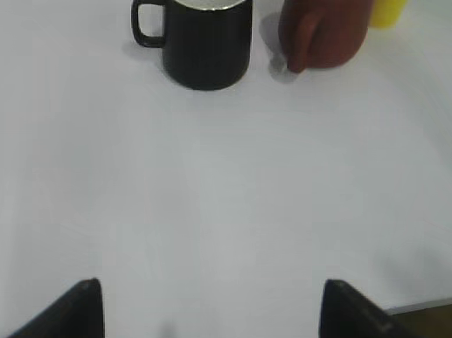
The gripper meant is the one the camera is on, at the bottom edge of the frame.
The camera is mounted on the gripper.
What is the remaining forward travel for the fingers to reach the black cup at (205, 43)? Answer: 32 cm
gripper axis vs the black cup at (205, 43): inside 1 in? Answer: no
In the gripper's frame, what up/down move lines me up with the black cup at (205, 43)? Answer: up by 6 cm
